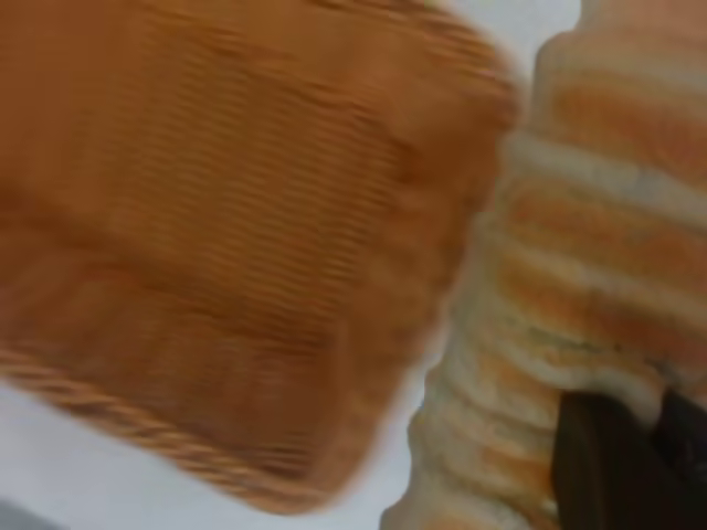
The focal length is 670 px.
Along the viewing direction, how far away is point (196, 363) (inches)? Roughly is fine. About 12 in.
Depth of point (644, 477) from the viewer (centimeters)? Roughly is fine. About 9 cm.
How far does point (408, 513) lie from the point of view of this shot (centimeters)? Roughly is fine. About 13 cm.
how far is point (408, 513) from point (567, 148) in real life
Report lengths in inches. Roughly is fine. About 3 in.
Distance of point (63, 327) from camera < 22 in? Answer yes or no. Yes.
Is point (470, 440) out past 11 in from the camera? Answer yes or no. No.
